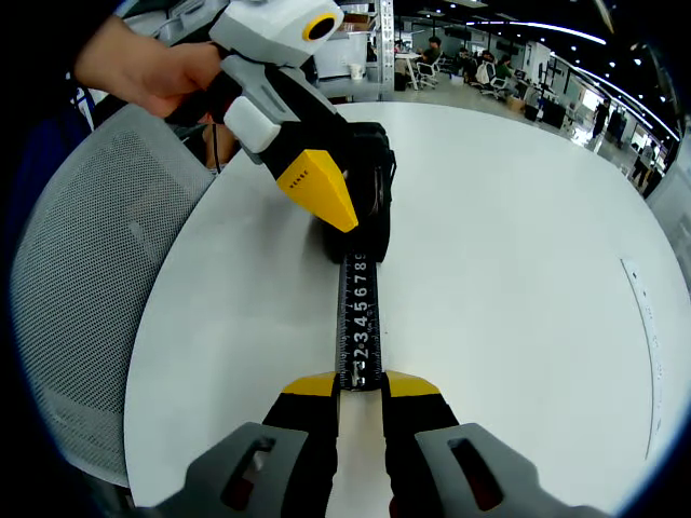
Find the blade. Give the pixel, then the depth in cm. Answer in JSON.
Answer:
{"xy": [358, 318], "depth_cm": 12.8}

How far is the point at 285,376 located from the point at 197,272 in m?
0.134

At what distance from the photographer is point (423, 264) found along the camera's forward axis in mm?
167

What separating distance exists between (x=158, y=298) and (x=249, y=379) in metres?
0.141

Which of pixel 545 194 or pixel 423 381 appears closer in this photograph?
pixel 423 381

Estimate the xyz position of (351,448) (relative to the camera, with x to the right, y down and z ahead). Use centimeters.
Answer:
(-0.2, 10.4, 9.9)

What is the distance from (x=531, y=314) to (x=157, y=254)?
0.393 meters

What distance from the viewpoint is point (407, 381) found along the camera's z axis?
0.093m

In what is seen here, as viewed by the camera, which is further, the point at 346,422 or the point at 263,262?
the point at 263,262

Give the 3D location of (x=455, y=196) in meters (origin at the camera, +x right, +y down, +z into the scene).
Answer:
(0.102, -0.069, 0.210)

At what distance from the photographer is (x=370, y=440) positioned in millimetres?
102

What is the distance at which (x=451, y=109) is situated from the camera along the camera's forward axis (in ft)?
1.268

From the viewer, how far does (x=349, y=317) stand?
128mm

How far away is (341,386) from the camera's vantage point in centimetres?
10.7

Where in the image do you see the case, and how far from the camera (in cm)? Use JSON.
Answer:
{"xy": [365, 183], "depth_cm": 13.5}

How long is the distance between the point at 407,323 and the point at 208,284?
6.52 inches

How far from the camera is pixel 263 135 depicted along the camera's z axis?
9.6cm

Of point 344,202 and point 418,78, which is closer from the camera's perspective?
point 344,202

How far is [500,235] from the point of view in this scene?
17.8cm
